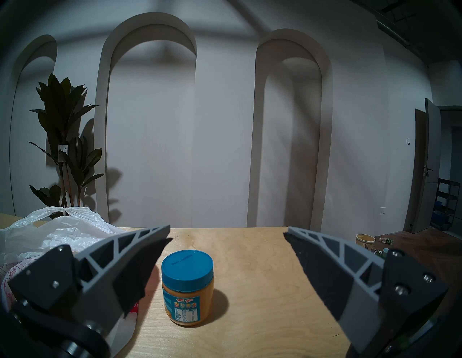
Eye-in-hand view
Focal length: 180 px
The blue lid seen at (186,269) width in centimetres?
7 centimeters.
